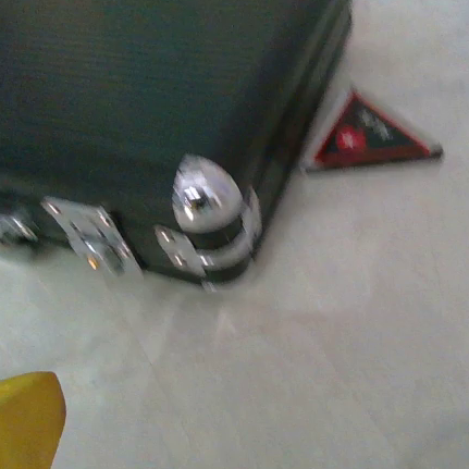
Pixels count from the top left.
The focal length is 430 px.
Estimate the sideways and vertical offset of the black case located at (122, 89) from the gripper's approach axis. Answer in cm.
left by 5.4 centimetres, up by 5.2 centimetres
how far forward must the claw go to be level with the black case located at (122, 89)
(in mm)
~89 millimetres
